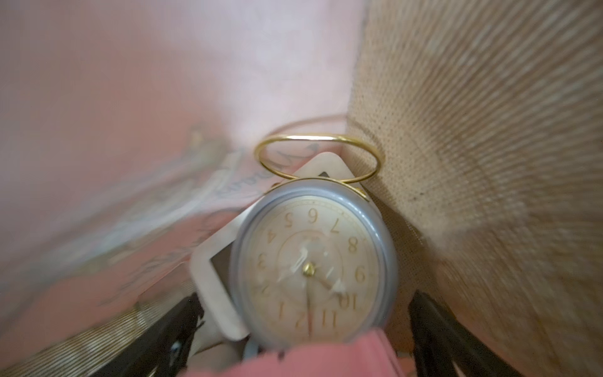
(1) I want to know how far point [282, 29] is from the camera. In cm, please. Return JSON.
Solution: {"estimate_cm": 6.0}
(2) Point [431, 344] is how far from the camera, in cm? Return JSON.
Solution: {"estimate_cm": 8.0}
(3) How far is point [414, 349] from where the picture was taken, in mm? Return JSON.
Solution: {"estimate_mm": 91}
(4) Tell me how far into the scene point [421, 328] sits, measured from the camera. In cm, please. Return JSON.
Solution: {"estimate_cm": 8.5}
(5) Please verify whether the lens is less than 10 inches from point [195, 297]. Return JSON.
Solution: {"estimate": true}
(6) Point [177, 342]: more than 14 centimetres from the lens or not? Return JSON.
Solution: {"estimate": false}
